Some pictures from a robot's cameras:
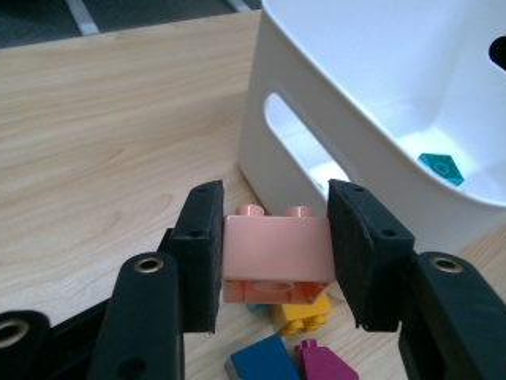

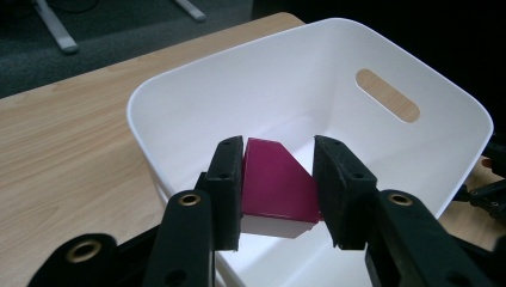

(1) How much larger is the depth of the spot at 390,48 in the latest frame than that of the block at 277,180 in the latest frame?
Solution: 152 mm
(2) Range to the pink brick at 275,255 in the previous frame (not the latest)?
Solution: 98 mm
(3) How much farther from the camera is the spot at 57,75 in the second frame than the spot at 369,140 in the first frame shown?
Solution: 1030 mm
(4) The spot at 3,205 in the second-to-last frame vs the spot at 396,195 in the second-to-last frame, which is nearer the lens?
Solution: the spot at 396,195 in the second-to-last frame
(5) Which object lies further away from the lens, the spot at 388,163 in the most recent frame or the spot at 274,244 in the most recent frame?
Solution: the spot at 388,163 in the most recent frame
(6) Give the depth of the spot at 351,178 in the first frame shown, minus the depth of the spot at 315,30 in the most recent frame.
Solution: -92 mm
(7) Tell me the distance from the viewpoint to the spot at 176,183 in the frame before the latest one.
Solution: 289 mm
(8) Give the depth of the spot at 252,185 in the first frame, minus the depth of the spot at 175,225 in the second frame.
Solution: 223 mm
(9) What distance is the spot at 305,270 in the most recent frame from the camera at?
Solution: 252 mm
